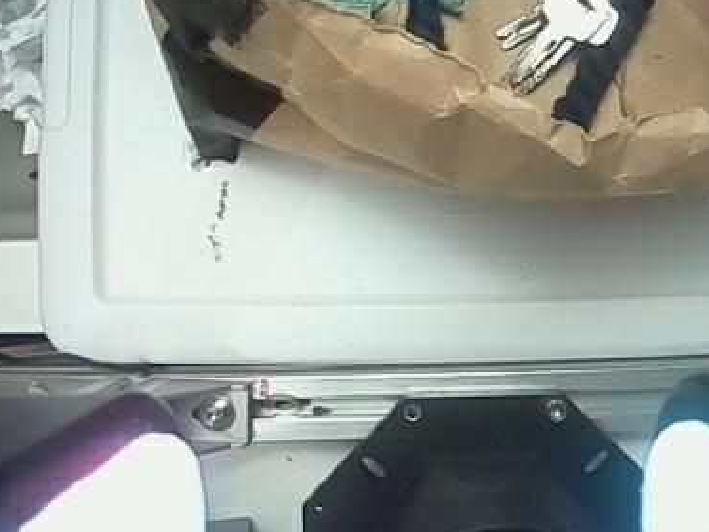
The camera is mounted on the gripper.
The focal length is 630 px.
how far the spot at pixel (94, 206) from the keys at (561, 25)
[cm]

22.9 cm

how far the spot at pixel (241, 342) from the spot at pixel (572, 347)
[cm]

14.9 cm

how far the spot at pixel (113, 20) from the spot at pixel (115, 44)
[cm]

1.2 cm

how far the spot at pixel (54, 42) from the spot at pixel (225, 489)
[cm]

22.2 cm

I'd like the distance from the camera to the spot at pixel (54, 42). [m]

0.292 m

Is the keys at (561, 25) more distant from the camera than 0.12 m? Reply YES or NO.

YES

